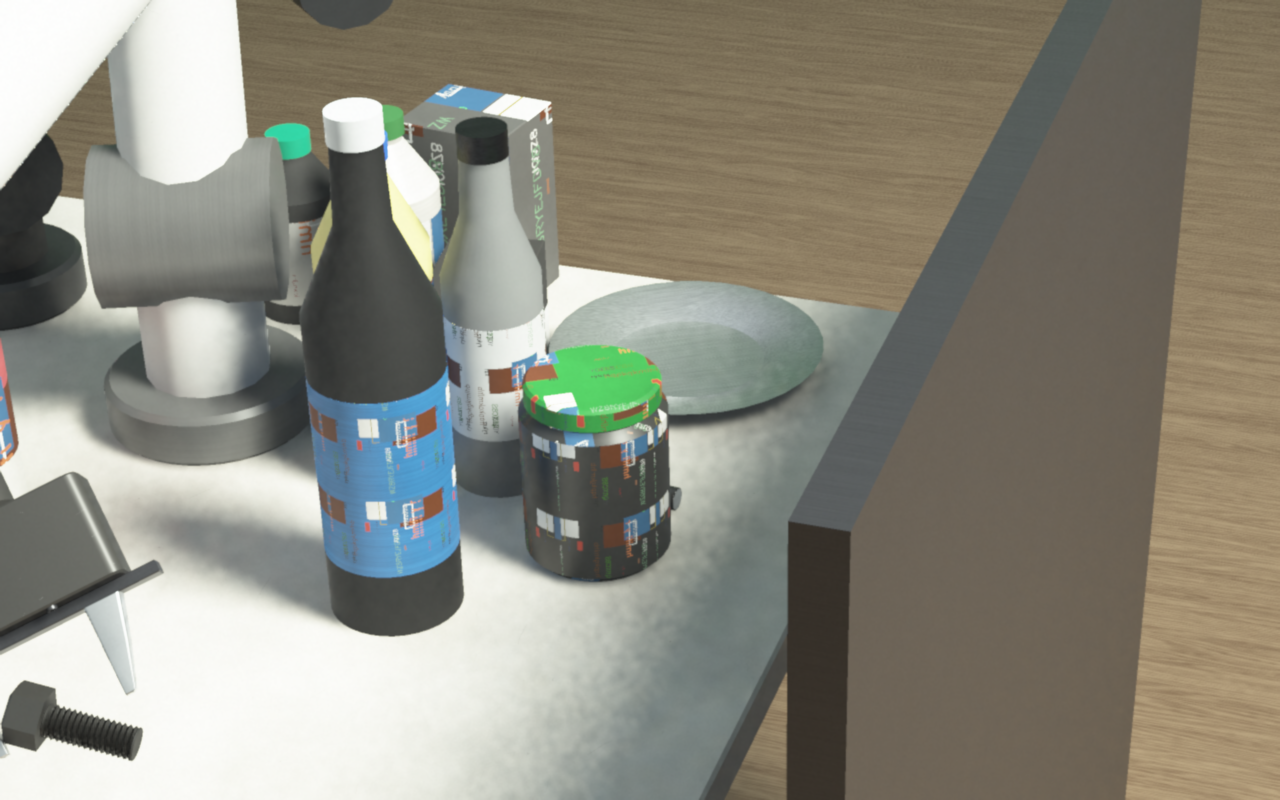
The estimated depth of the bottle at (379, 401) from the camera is 1.27 metres.
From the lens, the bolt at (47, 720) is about 1.05 metres away.
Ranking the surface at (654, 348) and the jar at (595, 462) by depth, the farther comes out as the surface at (654, 348).
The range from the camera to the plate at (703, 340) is 1.62 metres.
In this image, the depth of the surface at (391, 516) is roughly 1.31 metres.
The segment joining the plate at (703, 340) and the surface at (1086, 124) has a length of 0.56 metres.
